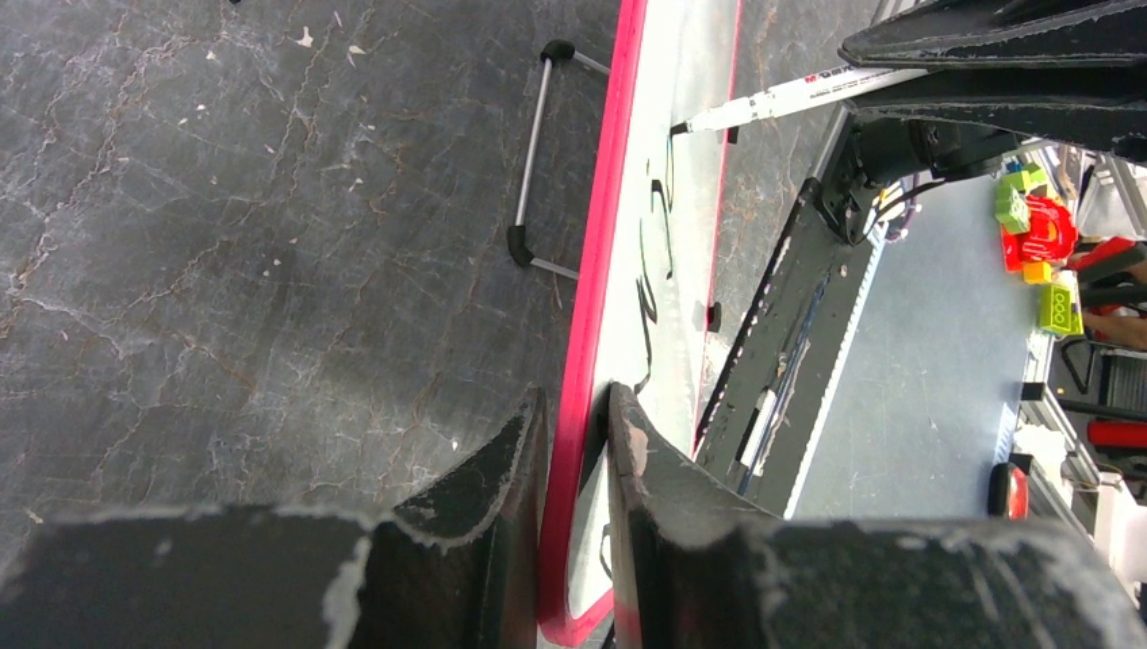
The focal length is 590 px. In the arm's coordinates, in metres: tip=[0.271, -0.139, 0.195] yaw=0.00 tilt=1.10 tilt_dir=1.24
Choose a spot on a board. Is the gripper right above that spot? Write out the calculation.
Board: pixel (618, 310)
Where the gripper would land: (384, 400)
Offset right in the picture ≈ 0.004 m
Offset up in the picture ≈ 0.021 m
Picture right, in the arm's axes = (cos(yaw), sin(yaw)) = (cos(0.00), sin(0.00)) = (1.000, 0.000)
Picture up, in the arm's axes = (-sin(yaw), cos(yaw)) = (0.000, 1.000)
Move = offset right · picture right + offset up · picture up = 0.004 · (1.000, 0.000) + 0.021 · (0.000, 1.000) = (0.004, 0.021) m
Goal = tip + move = (0.271, -0.139) + (0.004, 0.021) = (0.275, -0.118) m
Distance to move = √(0.004² + 0.021²) = 0.021 m
Lined up (within 0.02 m)? 0.021 ≥ 0.02, so no
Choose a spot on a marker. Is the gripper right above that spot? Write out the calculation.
Marker: pixel (841, 81)
Where the gripper would land: (384, 400)
Offset right in the picture ≈ 0.084 m
Offset up in the picture ≈ 0.099 m
Picture right, in the arm's axes = (cos(yaw), sin(yaw)) = (cos(0.00), sin(0.00)) = (1.000, 0.000)
Picture up, in the arm's axes = (-sin(yaw), cos(yaw)) = (0.000, 1.000)
Move = offset right · picture right + offset up · picture up = 0.084 · (1.000, 0.000) + 0.099 · (0.000, 1.000) = (0.084, 0.099) m
Goal = tip + move = (0.271, -0.139) + (0.084, 0.099) = (0.355, -0.040) m
Distance to move = √(0.084² + 0.099²) = 0.130 m
Lined up (within 0.02 m)? 0.130 ≥ 0.02, so no
